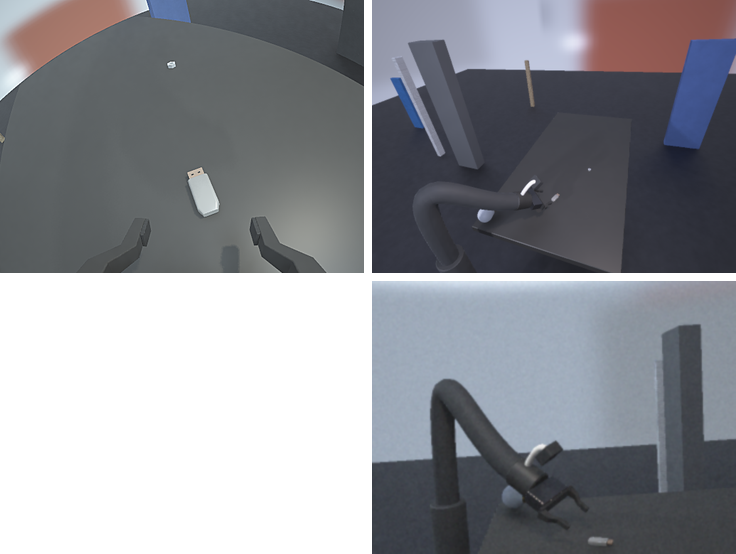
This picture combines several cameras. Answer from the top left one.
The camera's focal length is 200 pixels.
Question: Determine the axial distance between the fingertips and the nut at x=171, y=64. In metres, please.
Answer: 0.262 m

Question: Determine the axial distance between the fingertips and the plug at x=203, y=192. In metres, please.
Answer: 0.051 m

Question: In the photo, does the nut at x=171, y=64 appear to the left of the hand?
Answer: yes

